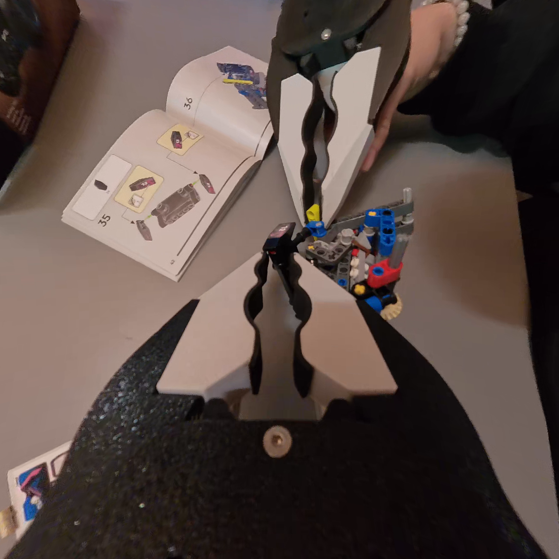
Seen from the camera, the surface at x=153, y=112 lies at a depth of 208 mm.
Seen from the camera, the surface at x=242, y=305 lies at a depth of 92 mm.
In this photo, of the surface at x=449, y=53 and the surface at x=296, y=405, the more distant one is the surface at x=449, y=53.
